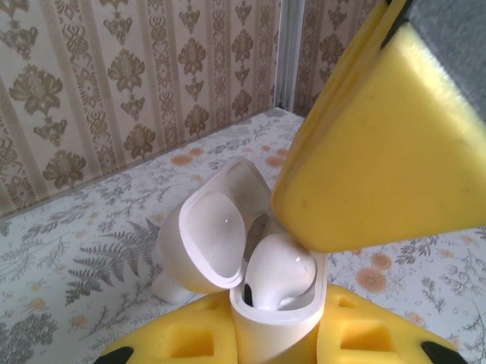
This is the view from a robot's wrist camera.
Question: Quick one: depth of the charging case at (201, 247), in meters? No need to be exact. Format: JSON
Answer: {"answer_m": 0.07}

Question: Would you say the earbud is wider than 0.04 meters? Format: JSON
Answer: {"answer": false}

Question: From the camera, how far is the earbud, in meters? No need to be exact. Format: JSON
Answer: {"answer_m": 0.07}

